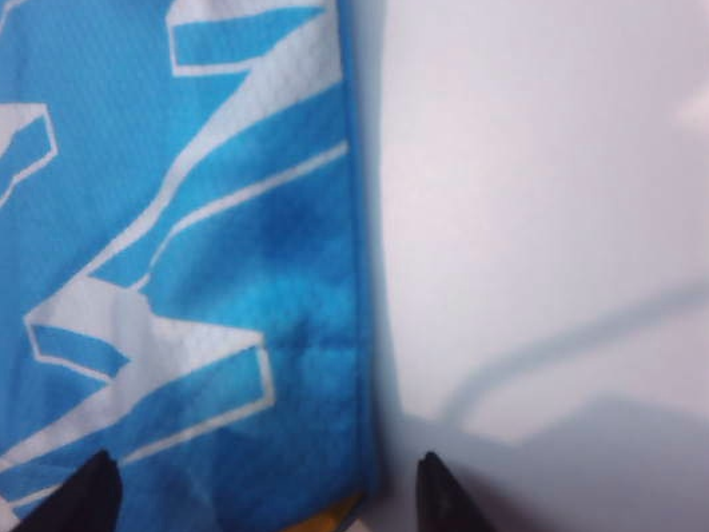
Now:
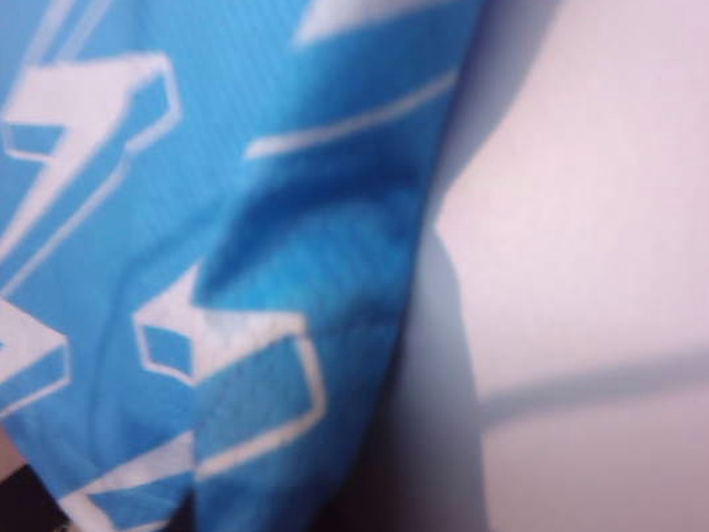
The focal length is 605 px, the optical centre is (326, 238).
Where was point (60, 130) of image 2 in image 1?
out of view
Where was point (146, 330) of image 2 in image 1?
[35, 329]
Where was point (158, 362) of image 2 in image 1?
[47, 355]
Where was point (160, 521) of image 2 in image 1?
[56, 485]
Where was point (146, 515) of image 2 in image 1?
[41, 482]
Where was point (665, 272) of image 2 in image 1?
[384, 255]
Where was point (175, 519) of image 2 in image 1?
on the gripper
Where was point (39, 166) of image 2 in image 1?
out of view
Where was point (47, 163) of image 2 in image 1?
out of view
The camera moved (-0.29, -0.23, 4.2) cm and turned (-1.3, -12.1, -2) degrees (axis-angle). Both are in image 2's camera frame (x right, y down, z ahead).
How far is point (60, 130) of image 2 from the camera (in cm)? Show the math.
Match in image 1: out of view, so can't triangulate
Estimated depth ≈ 15.8 cm
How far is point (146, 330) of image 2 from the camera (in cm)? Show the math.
Match in image 1: (35, 329)
Lens distortion: small
Without the rotation = (35, 329) rotated by (1.3, 12.1, 2) degrees = (178, 302)
Parallax in x = 178 − 146 = 32 px
Pixels from centre = 178 − 326 = -148 px
Depth = (focal length × move right − pixels from centre × move ahead) ÷ parallax = (605 × (-0.29) − (-148) × 4.2) ÷ 32 = (-175.45 − (-621.6)) ÷ 32 = 446.15 ÷ 32 = 13.9 cm
